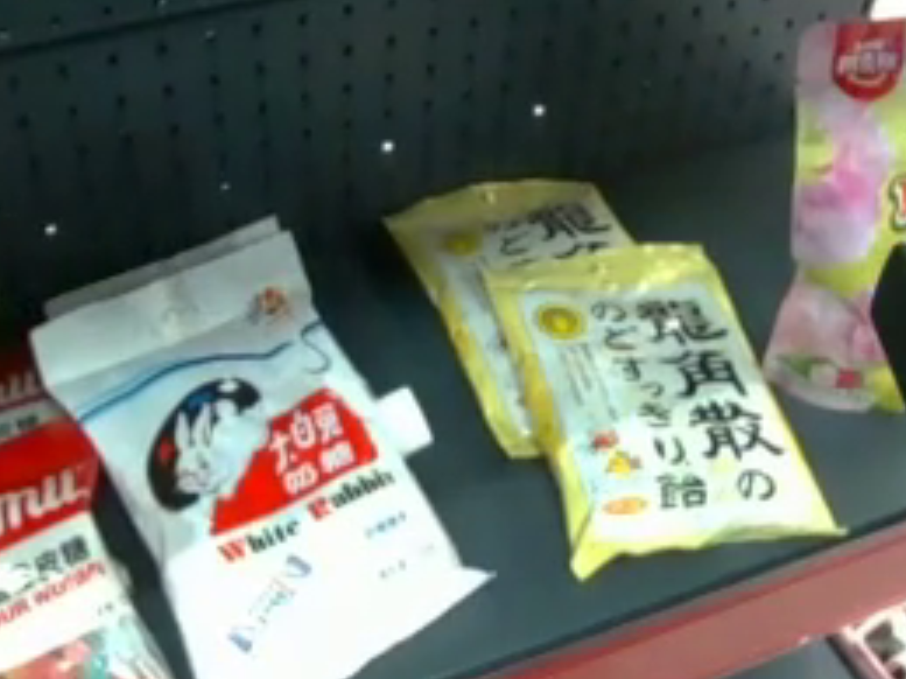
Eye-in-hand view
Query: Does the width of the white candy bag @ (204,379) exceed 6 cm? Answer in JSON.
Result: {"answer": true}
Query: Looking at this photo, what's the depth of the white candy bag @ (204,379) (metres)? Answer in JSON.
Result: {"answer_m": 0.548}
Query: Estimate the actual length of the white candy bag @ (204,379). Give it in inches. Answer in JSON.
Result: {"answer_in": 8.4}
